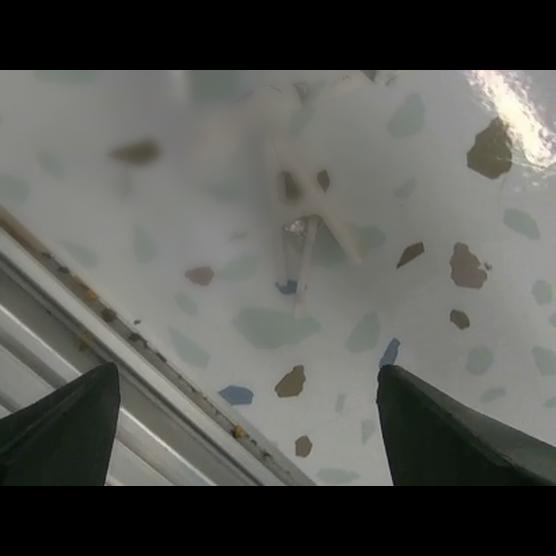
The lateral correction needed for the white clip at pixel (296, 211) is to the right.
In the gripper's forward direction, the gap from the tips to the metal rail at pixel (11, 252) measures 7 centimetres.
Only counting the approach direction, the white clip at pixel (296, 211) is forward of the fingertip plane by 7 centimetres.
